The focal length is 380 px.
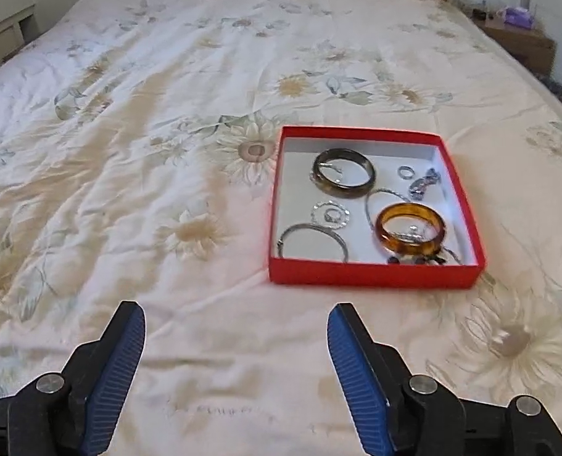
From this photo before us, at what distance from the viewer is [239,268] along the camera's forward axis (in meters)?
0.37

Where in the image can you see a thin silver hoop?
[311,238]

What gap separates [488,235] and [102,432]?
15.89 inches

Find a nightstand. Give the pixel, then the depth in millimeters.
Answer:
(517, 37), 1321 millimeters

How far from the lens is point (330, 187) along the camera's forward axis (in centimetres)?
43.4

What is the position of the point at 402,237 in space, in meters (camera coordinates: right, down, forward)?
(0.127, 0.011, 0.385)

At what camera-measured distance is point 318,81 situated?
25.36 inches

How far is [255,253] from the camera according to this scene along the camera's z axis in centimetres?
38.2

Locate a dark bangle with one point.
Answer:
[343,172]

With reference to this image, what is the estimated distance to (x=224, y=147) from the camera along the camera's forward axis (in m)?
0.50

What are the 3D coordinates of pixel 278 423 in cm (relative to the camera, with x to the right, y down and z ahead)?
(0.1, 14.4, 25.5)

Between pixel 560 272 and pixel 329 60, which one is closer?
pixel 560 272

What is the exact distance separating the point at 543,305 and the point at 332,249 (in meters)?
0.23

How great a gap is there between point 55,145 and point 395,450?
0.65 m

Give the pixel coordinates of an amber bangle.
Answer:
(409, 232)

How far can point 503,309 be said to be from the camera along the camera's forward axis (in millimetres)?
315

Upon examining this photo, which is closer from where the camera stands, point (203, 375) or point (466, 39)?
point (203, 375)

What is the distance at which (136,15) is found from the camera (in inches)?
45.42

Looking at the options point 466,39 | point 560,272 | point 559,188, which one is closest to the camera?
point 560,272

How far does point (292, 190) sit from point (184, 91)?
342 mm

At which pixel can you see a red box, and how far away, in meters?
(374, 273), 0.329 meters

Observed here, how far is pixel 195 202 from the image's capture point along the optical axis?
0.43 m
